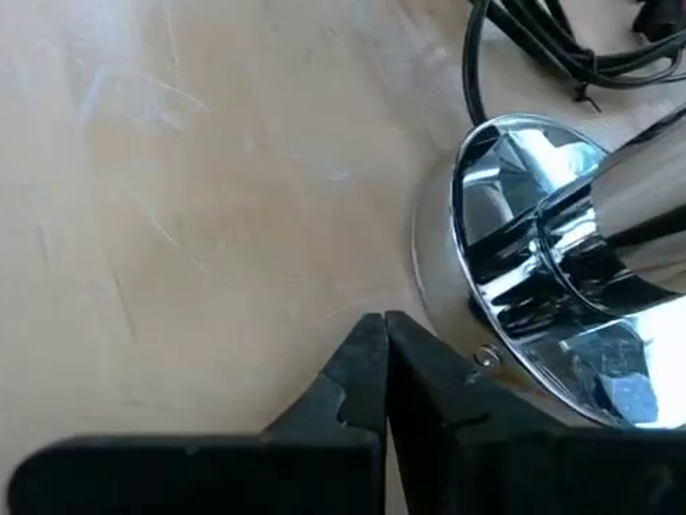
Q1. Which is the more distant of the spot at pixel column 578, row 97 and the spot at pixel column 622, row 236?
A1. The spot at pixel column 578, row 97

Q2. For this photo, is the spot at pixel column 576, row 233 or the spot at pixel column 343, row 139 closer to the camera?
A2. The spot at pixel column 576, row 233

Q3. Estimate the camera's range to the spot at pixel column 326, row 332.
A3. 11 cm

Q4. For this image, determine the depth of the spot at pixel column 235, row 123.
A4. 13 cm

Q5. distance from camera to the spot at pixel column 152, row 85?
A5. 12 cm

